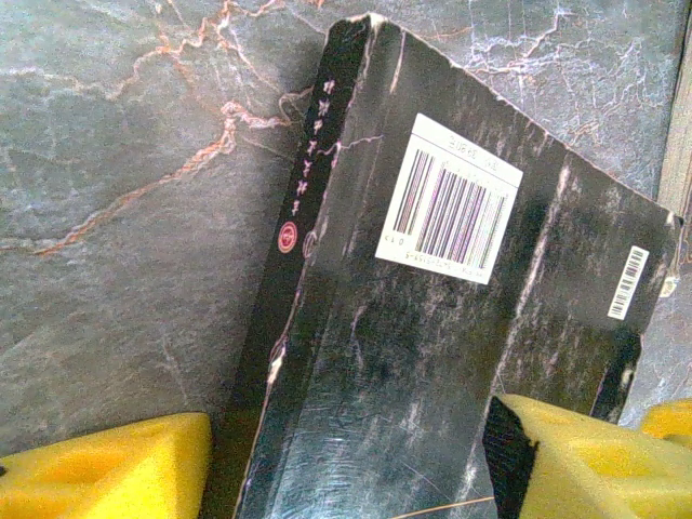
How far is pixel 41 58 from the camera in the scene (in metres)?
0.065

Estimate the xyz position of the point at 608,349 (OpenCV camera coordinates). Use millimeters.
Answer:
(94, 31, 149)

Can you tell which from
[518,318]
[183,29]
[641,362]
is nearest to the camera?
[183,29]

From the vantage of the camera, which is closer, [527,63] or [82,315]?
[82,315]

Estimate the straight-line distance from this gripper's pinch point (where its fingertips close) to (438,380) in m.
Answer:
0.025

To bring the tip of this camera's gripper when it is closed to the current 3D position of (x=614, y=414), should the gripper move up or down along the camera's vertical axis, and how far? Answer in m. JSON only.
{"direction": "down", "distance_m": 0.024}

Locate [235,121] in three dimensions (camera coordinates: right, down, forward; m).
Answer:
(-0.021, -0.027, 0.083)

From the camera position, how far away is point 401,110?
0.257 feet

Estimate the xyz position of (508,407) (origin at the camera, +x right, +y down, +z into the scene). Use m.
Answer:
(0.033, 0.028, 0.082)

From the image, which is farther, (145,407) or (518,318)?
(518,318)

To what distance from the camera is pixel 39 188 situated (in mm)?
69

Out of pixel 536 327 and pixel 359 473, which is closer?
pixel 359 473

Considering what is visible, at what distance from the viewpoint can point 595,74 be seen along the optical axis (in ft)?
0.463

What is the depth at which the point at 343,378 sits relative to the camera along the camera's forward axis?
8.5cm

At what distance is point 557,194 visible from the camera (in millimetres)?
113

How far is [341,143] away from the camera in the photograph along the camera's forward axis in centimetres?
7.3

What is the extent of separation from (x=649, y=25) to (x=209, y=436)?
0.641ft

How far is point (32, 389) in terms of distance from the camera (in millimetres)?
74

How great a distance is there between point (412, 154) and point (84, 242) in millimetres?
62

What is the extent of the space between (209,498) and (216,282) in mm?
44

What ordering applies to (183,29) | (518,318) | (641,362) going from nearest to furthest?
1. (183,29)
2. (518,318)
3. (641,362)

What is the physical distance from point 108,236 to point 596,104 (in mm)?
155

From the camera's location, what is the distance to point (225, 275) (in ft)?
0.289

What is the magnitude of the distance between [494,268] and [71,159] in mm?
92

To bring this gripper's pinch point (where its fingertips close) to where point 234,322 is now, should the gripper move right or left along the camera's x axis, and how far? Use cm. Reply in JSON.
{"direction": "left", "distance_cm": 2.4}

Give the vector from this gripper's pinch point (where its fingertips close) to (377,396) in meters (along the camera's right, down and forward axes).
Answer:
(0.007, -0.005, -0.002)

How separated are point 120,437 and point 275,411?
0.089 feet
